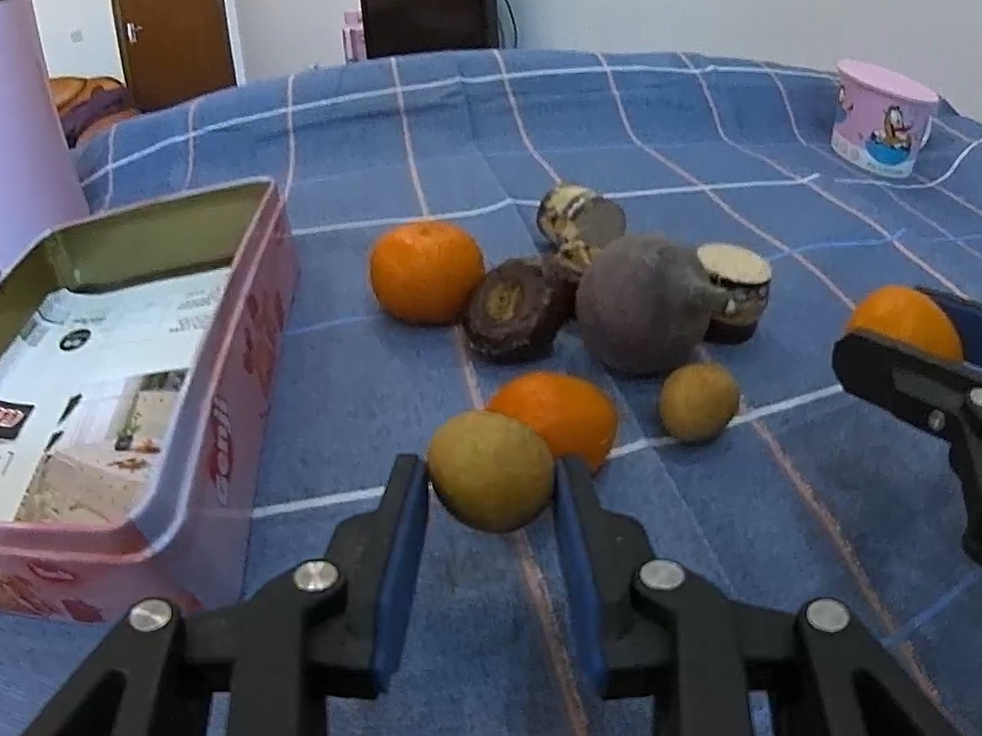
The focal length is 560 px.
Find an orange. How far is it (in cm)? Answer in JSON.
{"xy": [426, 265], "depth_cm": 20.6}
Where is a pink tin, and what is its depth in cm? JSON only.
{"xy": [884, 119], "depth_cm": 34.9}
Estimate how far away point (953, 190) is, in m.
0.35
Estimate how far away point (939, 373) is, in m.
0.10
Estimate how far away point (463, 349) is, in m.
0.21
